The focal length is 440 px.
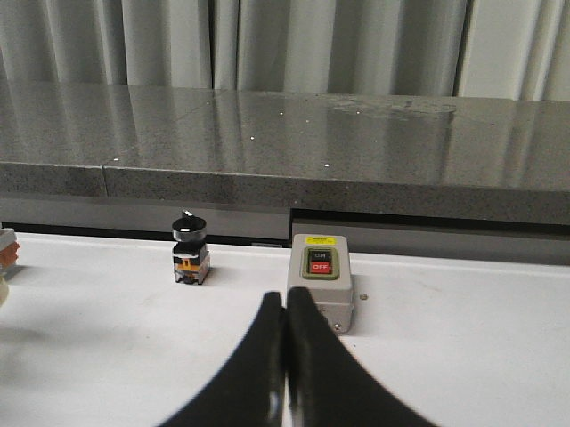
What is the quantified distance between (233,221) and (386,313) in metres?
0.216

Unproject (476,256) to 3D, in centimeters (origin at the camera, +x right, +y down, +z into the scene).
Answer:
(23.1, 6.4, 52.5)

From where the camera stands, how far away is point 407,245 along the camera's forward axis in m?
0.529

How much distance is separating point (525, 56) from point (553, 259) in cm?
63.2

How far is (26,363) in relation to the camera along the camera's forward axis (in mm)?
357

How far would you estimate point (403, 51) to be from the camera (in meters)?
1.042

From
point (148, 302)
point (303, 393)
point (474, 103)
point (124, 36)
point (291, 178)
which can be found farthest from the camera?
point (124, 36)

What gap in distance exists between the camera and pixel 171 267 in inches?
19.51

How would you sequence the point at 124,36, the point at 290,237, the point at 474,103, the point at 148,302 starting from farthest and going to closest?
1. the point at 124,36
2. the point at 474,103
3. the point at 290,237
4. the point at 148,302

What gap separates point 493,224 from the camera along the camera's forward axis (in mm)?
506

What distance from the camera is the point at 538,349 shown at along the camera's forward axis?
38.6 cm

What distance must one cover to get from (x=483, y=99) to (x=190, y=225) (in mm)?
850

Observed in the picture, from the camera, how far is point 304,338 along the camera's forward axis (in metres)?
0.086

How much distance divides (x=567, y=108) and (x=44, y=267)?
3.300 feet

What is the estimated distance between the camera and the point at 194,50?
1051mm

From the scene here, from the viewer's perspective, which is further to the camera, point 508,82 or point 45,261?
point 508,82

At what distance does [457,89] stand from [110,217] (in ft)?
2.800

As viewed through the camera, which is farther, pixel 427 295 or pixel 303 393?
pixel 427 295

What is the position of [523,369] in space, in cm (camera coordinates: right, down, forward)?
(19.7, 13.7, 36.2)

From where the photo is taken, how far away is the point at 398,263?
0.514m

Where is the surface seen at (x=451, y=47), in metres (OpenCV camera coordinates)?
(0.390, -0.357, 1.015)

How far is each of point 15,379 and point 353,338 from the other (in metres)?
0.275

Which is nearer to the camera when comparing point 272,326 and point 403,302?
point 272,326
